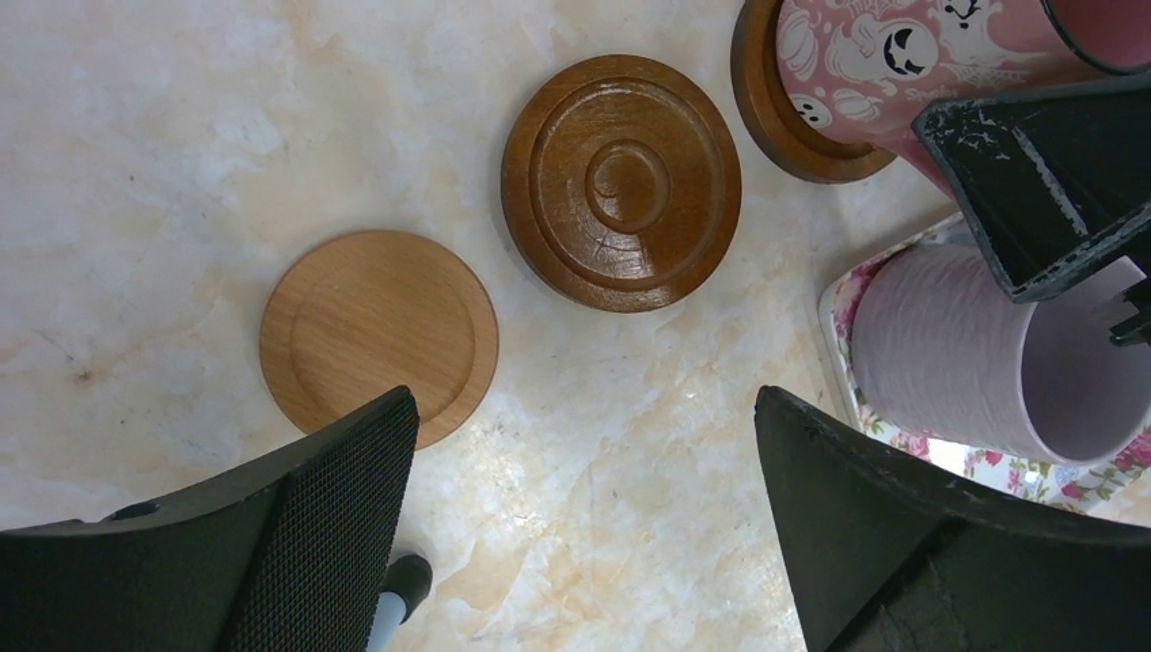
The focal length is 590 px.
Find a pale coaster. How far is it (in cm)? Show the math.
Position in the image: (379, 333)
Endpoints: (262, 318), (497, 353)
Span in the image = sqrt((497 - 262)^2 + (353 - 318)^2) = 238 px
Physical span ≈ 8.9 cm
Distance from the camera = focal length * physical span / span in the image = 590 * 8.9 / 238 = 22.1 cm
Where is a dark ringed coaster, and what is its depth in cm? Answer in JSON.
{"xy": [623, 181], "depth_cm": 25.7}
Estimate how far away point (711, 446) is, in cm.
29.0
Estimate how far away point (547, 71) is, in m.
0.248
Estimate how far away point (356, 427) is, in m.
0.111
